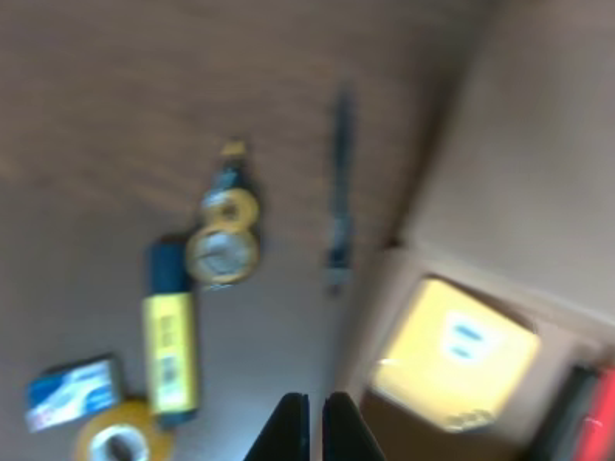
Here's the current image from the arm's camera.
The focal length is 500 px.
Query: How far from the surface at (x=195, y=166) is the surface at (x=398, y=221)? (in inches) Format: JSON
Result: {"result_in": 5.6}
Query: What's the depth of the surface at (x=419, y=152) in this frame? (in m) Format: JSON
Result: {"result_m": 0.338}
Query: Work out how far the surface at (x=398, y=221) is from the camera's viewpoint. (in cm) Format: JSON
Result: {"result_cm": 33.5}
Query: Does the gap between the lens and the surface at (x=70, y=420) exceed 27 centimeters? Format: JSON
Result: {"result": true}
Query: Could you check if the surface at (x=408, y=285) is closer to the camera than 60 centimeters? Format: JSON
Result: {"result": true}
